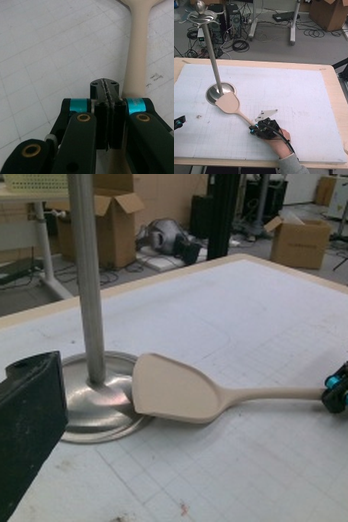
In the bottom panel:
Question: Which has the lower depth value, the spot at pixel <270, 192> or the spot at pixel <164, 228>?
Answer: The spot at pixel <164, 228>

Question: Is the spatula at <182, 392> in excess of 26 cm from the lens? (Y/N)
Answer: Y

Question: Looking at this photo, what's the depth of the spot at pixel <62, 228>?
Answer: About 235 cm

Question: What's the difference between how far the spot at pixel <244, 430> is and how far the spot at pixel <2, 502> is from the camera?
Answer: About 26 cm

